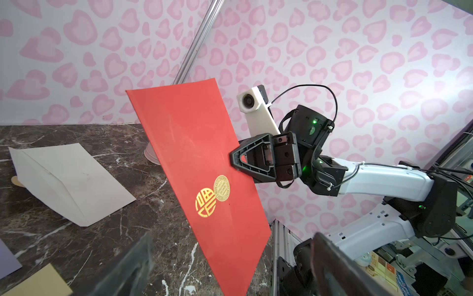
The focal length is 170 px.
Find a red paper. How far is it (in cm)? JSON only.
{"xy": [183, 114], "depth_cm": 15.3}
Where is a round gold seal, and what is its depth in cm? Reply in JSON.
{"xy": [222, 184], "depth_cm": 18.1}
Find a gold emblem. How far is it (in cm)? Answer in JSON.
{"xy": [206, 201], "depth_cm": 15.8}
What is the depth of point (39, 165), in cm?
33.7
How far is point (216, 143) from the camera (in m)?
0.18
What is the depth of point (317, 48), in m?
0.65
